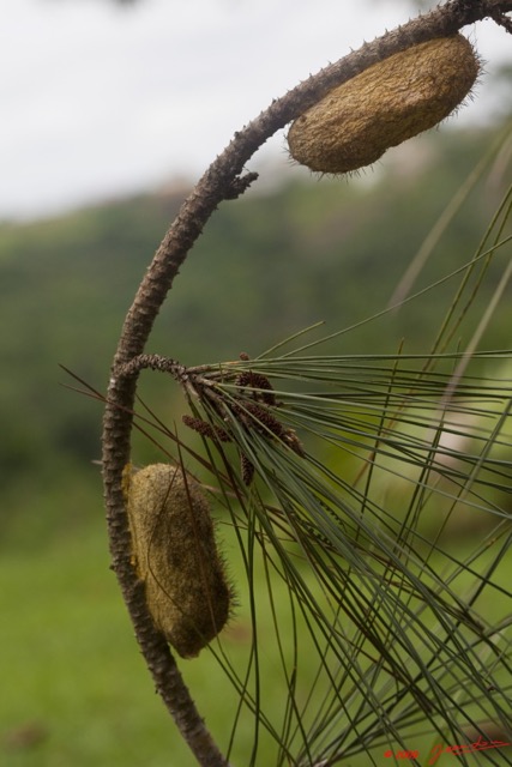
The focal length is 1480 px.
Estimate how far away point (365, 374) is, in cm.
45.6
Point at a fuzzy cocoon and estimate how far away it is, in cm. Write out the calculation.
Pixel: (178, 557)
Endpoints: (154, 464), (199, 651)
Size in the image = √((199 - 154)² + (651 - 464)²) = 192 px
Real size ≈ 6.0 cm
Depth = focal length × real size / size in the image = 1480 × 6.0 / 192 = 46.2 cm
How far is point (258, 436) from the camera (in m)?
0.441
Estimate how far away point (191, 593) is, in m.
0.458
